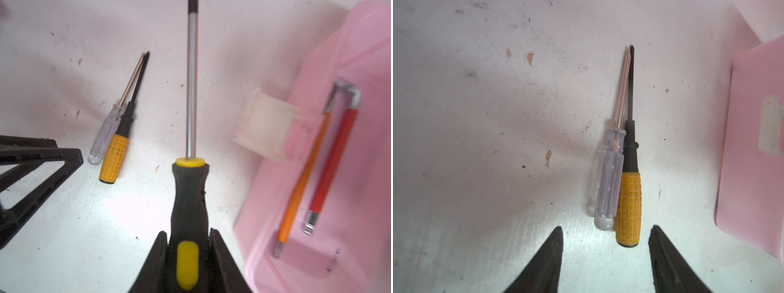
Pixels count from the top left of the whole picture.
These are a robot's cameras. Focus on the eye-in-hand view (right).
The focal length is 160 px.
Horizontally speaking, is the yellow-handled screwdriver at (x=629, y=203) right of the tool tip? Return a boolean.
true

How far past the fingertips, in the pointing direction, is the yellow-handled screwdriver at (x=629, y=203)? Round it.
Estimated 0.04 meters.

